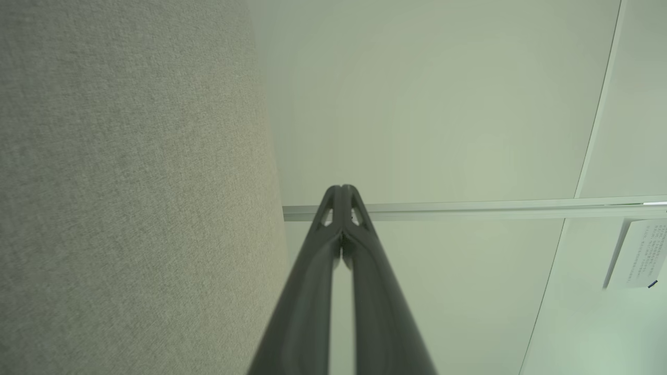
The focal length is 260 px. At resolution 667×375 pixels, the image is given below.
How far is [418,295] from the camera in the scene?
992 millimetres

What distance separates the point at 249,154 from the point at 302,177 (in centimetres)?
49.5

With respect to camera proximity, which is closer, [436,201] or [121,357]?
[121,357]

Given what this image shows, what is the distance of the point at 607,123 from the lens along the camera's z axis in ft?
2.381

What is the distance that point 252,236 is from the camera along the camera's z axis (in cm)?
34.7

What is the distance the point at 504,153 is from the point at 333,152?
53.4 centimetres

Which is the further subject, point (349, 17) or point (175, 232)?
point (349, 17)

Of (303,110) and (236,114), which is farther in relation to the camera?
(303,110)

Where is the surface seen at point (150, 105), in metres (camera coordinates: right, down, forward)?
(-0.140, -0.054, 0.186)

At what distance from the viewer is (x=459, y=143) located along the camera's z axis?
783mm

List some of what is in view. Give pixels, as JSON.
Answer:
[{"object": "paper sign", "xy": [640, 252]}]

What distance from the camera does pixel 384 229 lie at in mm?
901

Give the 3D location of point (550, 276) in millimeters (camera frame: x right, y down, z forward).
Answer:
(776, 360, 890)

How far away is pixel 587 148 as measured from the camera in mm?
759

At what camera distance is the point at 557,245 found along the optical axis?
34.17 inches

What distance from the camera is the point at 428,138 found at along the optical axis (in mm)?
783

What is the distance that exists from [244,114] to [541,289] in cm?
116.0

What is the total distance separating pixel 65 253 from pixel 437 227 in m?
0.932
